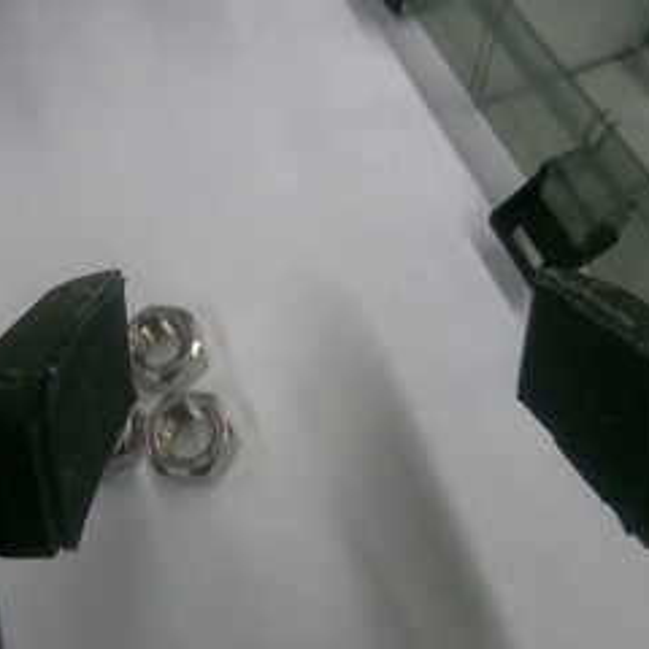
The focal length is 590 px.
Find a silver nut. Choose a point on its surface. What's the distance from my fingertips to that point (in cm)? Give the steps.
Where the fingertips would meet: at (332, 358), depth ≈ 11.2 cm
Silver nut: at (193, 442), depth ≈ 15.4 cm
Ahead = object depth - fingertip depth = 15.4 - 11.2 = 4.2 cm
Right of the fingertips ≈ -3.3 cm
Down from the fingertips ≈ 2.4 cm
Distance = √(ahead² + right² + down²) = √(4.2² + (-3.3)² + 2.4²) = 5.9 cm
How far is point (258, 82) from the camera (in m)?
0.205
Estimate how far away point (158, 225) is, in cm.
18.4
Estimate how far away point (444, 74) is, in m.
0.200
